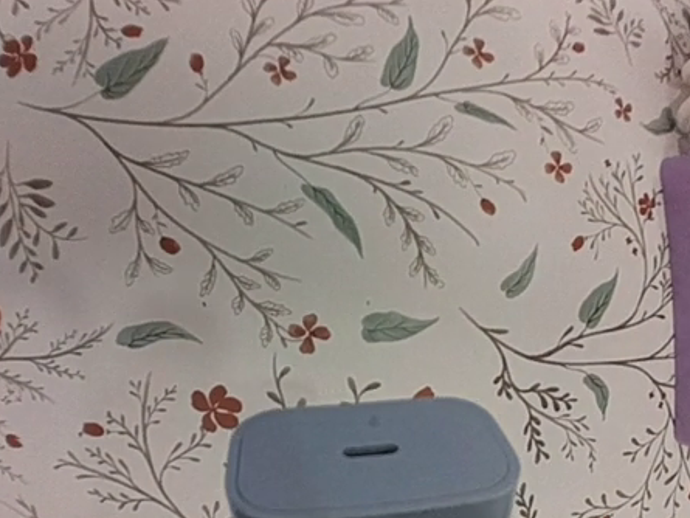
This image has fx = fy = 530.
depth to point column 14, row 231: 7.0 inches
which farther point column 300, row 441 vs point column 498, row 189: Point column 498, row 189
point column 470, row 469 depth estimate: 2.7 inches
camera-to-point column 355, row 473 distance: 2.7 inches
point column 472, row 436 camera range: 2.9 inches
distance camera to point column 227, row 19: 7.7 inches
